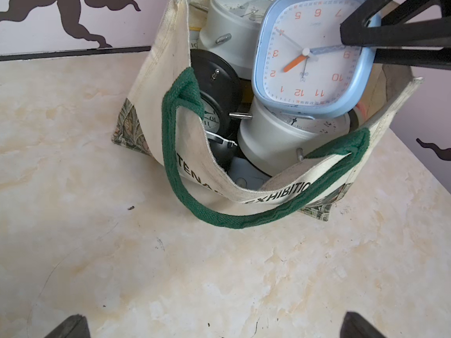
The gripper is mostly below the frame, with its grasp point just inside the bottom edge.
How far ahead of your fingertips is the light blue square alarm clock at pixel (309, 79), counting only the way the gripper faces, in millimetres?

166 mm

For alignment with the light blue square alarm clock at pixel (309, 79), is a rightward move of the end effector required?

yes

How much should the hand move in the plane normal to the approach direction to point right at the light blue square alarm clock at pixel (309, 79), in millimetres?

right: 82 mm and up: 62 mm

